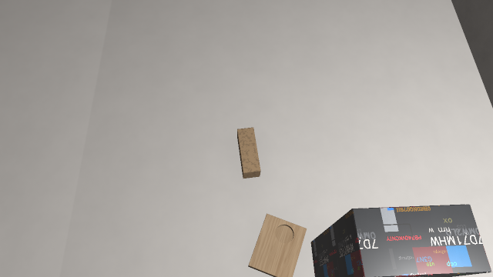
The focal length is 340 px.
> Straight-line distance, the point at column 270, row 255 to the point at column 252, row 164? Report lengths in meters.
0.16 m
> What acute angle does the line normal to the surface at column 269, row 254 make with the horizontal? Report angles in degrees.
90 degrees
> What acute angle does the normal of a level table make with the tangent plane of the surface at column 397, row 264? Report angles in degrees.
90 degrees
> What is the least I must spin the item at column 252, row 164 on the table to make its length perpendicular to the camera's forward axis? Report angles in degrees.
82 degrees
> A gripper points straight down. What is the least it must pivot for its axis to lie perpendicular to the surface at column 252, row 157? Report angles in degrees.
0 degrees
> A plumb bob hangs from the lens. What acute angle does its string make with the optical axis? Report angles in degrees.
25 degrees
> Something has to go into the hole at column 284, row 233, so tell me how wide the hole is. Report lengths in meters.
0.03 m
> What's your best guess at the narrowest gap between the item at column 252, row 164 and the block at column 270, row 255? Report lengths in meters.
0.07 m
